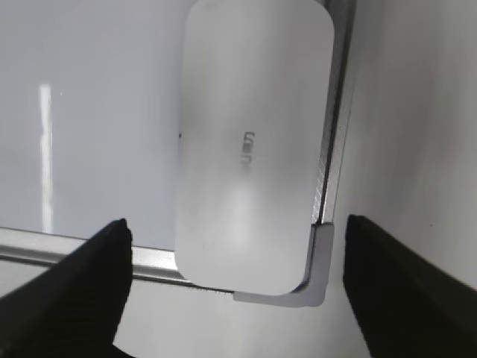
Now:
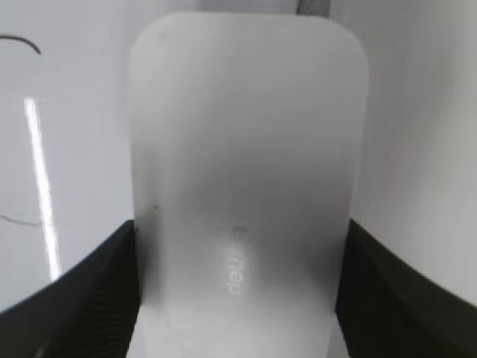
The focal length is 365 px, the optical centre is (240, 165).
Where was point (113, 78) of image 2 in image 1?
out of view
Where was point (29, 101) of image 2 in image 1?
out of view
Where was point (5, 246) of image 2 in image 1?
out of view
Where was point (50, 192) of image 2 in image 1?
out of view
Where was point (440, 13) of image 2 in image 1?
out of view
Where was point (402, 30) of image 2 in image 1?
out of view
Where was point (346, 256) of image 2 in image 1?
on the gripper
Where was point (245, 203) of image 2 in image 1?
out of view
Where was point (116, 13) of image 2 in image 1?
out of view
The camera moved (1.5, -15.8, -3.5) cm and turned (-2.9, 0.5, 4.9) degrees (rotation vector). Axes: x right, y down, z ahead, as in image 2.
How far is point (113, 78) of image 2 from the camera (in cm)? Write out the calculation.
In image 1: out of view, so can't triangulate
Estimated depth ~ 17.1 cm
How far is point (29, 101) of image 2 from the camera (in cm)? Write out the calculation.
In image 1: out of view, so can't triangulate
Estimated depth ~ 17.7 cm
